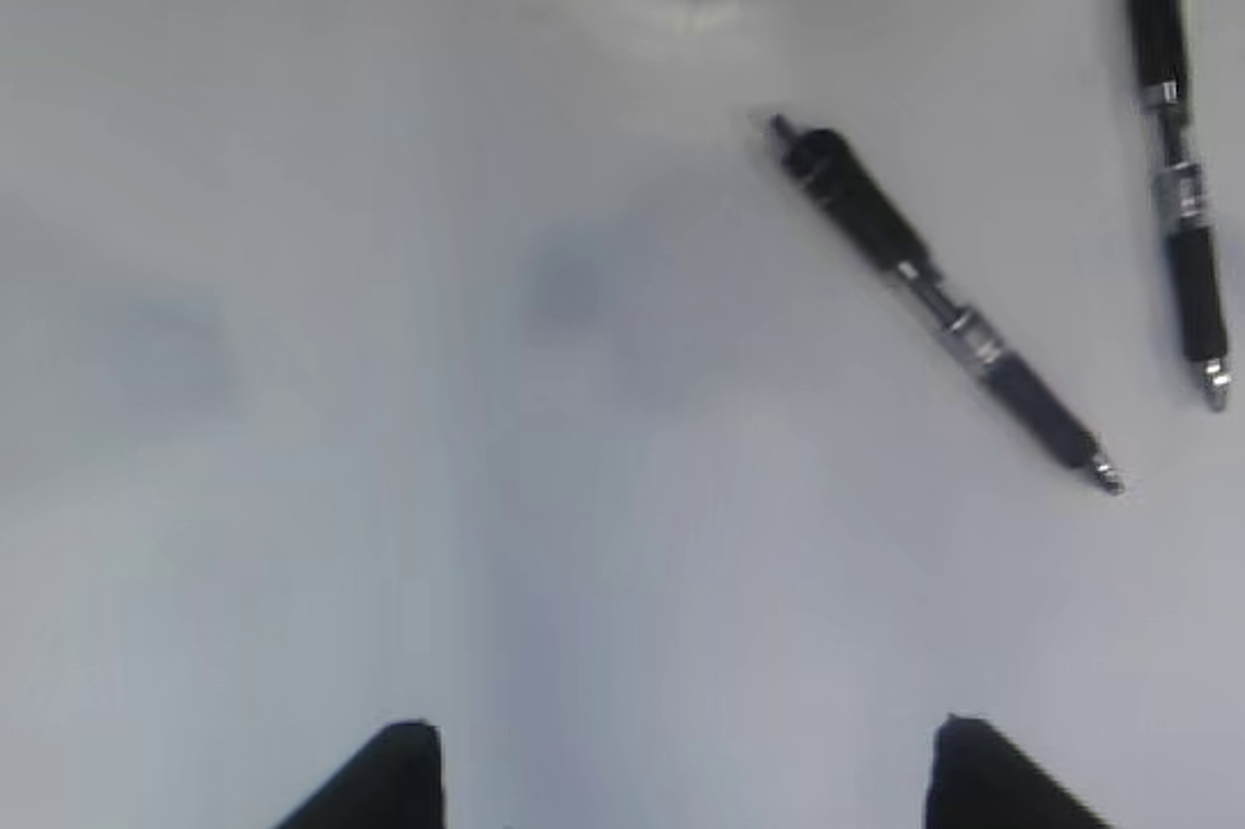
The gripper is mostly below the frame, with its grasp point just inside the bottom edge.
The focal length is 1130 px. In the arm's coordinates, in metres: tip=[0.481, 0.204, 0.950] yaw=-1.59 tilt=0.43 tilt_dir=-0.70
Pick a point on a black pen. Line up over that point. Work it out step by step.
Black pen: at (816, 157)
Going straight down, the gripper lands at: (491, 602)
Gap right in the picture ≈ 0.084 m
Gap up in the picture ≈ 0.117 m
Picture right, in the arm's axes = (cos(yaw), sin(yaw)) = (cos(-1.59), sin(-1.59)) = (-0.019, -1.000)
Picture up, in the arm's axes = (-sin(yaw), cos(yaw)) = (1.000, -0.019)
Move = gap right · picture right + gap up · picture up = 0.084 · (-0.019, -1.000) + 0.117 · (1.000, -0.019) = (0.115, -0.086) m
Goal = tip + move = (0.481, 0.204) + (0.115, -0.086) = (0.596, 0.118) m
Length of the move = √(0.115² + (-0.086)²) = 0.144 m
Already lined up (within 0.02 m)? 0.144 ≥ 0.02, so no
